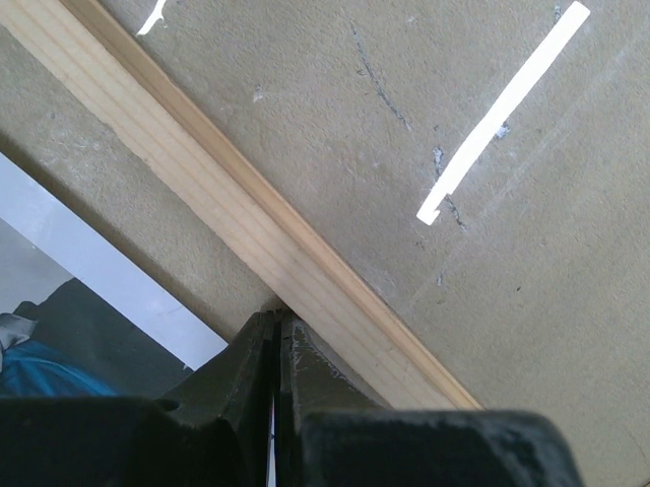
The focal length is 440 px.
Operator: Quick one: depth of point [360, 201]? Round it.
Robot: 14 centimeters
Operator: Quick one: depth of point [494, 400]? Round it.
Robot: 17 centimeters
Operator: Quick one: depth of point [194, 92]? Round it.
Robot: 13 centimeters
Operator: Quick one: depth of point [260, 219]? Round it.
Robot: 13 centimeters
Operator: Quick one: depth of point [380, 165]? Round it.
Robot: 14 centimeters
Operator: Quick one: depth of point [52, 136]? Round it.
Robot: 13 centimeters
